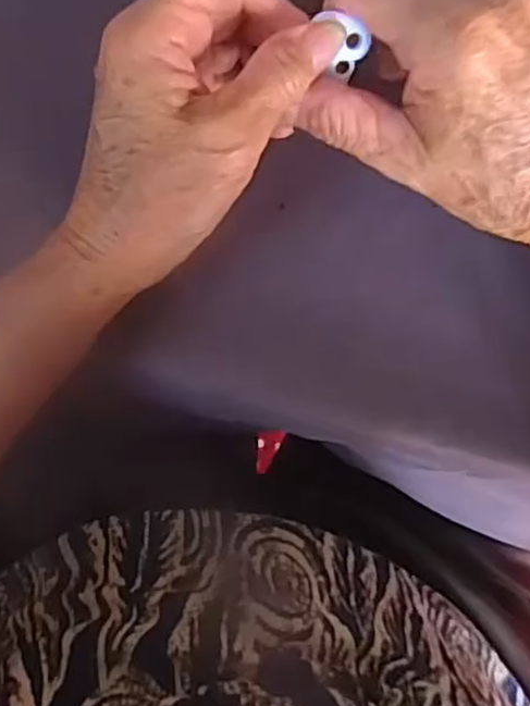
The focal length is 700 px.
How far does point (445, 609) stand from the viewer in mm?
342

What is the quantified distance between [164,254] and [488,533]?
0.249 m

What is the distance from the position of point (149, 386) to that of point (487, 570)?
219mm

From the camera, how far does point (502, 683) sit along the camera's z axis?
13.49 inches

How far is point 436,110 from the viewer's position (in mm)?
232

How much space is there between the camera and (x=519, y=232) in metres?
0.255

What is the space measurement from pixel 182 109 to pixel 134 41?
0.084 ft

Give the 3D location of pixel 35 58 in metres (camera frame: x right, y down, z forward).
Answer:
(-0.107, -0.137, 0.305)

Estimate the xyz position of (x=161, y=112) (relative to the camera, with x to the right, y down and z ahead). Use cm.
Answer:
(-3.4, -7.8, 22.0)

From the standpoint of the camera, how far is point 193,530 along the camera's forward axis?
33.0 cm

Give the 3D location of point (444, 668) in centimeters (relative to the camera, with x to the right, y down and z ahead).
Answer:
(7.1, 13.0, 30.8)

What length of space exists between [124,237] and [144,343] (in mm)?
78

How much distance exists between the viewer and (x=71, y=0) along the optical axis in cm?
30.1

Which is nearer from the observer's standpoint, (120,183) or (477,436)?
(120,183)

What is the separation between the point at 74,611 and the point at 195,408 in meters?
0.106

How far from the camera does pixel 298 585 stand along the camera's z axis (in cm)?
30.8

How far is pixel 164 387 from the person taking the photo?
30.7 cm

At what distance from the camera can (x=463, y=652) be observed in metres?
0.332
